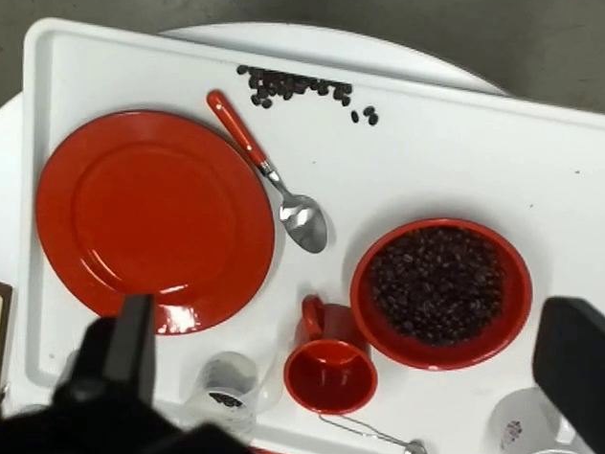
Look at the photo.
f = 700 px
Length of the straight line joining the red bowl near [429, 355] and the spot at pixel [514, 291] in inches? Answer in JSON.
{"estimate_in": 4.1}
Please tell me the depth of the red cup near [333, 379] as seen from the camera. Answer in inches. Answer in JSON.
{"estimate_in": 28.9}
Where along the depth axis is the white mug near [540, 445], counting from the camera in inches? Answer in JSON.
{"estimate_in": 27.7}
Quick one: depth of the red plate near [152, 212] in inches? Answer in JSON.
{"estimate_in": 28.3}
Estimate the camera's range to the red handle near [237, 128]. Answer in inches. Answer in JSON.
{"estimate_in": 26.7}
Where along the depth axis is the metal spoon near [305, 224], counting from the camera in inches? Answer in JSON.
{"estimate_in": 28.1}
